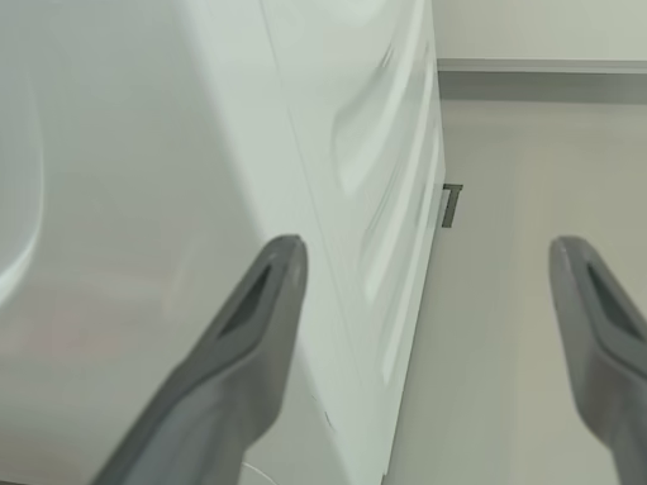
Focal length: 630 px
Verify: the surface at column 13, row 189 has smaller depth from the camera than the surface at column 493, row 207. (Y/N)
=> Y.
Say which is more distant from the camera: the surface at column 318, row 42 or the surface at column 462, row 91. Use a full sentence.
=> Of the surface at column 318, row 42 and the surface at column 462, row 91, the more remote from the camera is the surface at column 462, row 91.
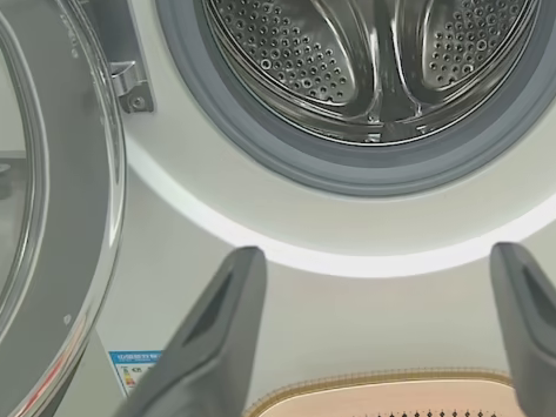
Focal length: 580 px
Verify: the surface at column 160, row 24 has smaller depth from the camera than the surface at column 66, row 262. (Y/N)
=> N.
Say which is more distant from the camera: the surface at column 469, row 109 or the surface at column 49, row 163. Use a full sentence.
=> Of the surface at column 469, row 109 and the surface at column 49, row 163, the more remote from the camera is the surface at column 469, row 109.
